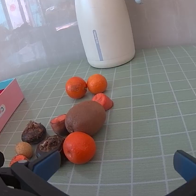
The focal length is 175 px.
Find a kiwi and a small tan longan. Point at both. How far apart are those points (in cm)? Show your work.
Kiwi: pixel (85, 120), depth ≈ 21.9 cm
Small tan longan: pixel (24, 149), depth ≈ 21.6 cm
Offset in the image plane ≈ 10.0 cm
Depth offset = 21.9 - 21.6 = 0.3 cm
Distance = √(offset in the image plane² + depth offset²) = √(10.0² + 0.3²) = 10.0 cm
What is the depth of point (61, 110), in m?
0.314
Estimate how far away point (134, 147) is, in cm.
21.4
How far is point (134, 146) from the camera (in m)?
0.215
